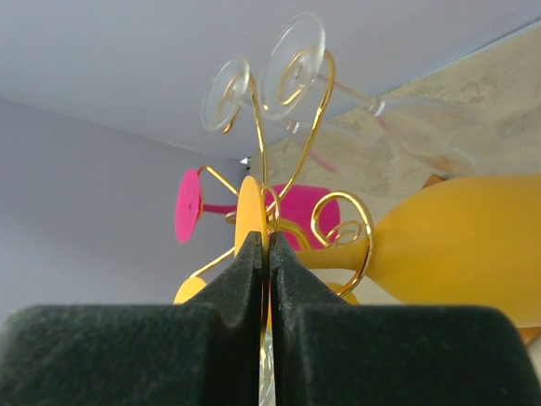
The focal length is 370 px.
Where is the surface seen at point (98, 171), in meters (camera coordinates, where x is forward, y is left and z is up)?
(0.812, 0.383, 0.071)

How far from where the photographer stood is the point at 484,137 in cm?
45.8

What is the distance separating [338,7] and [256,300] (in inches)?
18.22

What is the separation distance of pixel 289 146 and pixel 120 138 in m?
0.393

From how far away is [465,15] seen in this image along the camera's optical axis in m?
0.454

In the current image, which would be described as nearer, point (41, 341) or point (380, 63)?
point (41, 341)

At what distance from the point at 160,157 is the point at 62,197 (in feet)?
0.779

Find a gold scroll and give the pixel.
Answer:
(340,223)

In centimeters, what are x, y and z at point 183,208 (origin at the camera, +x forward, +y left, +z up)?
(38.4, 9.1, -0.6)

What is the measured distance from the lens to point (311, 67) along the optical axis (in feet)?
0.730

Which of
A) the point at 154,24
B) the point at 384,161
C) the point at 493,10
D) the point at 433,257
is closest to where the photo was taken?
the point at 433,257

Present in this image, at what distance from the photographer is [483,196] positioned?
0.530 ft

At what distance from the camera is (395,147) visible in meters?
0.578

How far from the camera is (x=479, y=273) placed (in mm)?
150

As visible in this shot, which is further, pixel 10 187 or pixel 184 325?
pixel 10 187

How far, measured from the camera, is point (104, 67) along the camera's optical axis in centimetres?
60.6

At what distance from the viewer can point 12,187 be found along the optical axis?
0.718 m

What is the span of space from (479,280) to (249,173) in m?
0.871
